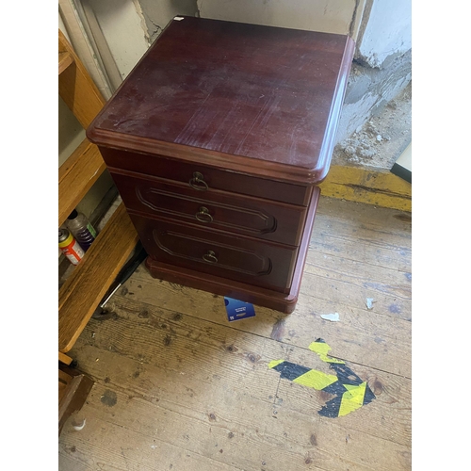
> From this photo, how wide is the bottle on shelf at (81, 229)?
0.07 m
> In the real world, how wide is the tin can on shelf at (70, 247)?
0.06 m
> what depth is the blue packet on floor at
1.65 m
